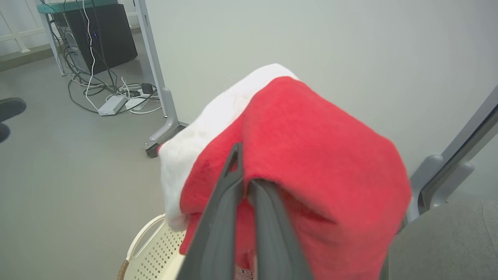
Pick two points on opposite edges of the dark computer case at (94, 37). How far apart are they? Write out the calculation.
True span ~ 54.0 cm
Edge pixels: (65, 46), (129, 27)
Span in the image = sqrt((129 - 65)**2 + (46 - 27)**2) = 67 px
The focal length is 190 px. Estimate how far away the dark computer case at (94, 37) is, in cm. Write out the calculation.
Depth = focal length * true span / span in the image = 190 * 54.0 / 67 = 153.1 cm
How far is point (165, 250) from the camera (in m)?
0.477
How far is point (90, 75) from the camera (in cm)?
142.8
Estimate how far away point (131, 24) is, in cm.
197.4
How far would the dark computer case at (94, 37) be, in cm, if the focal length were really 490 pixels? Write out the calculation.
Depth = focal length * true span / span in the image = 490 * 54.0 / 67 = 394.9 cm
